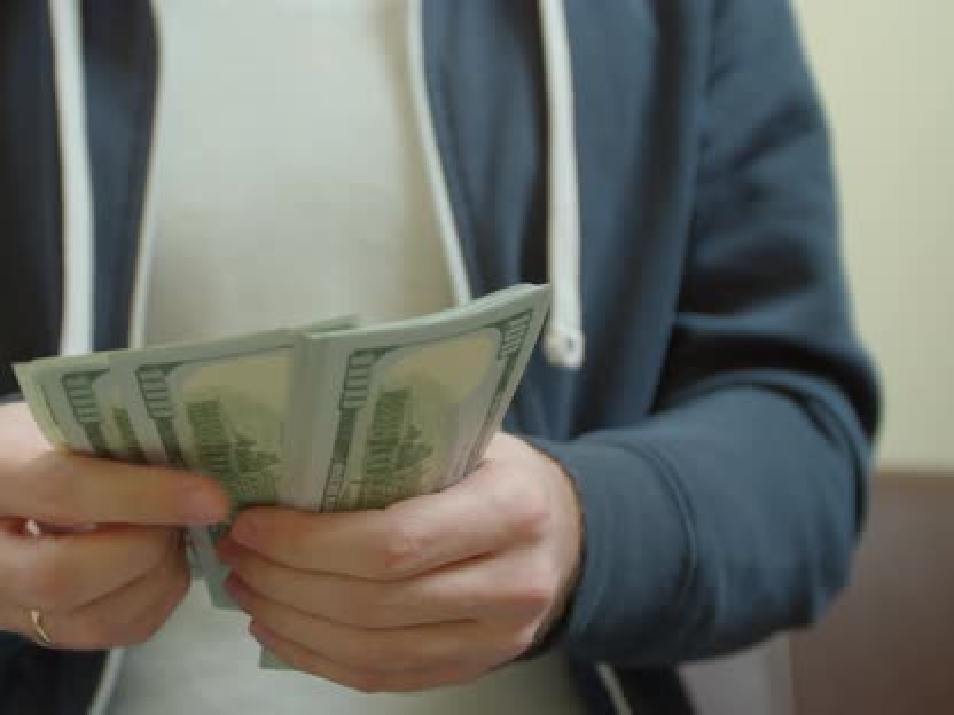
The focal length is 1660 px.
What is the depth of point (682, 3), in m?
0.71
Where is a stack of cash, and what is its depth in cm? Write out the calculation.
Location: (299, 409)
Edge pixels: (42, 431), (519, 381)
Apparent size = sqrt((519 - 42)**2 + (431 - 381)**2) = 480 px
Physical size ~ 14.0 cm
Depth = focal length * physical size / apparent size = 1660 * 14.0 / 480 = 48.4 cm
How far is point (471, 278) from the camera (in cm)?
68.2
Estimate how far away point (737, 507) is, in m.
0.63
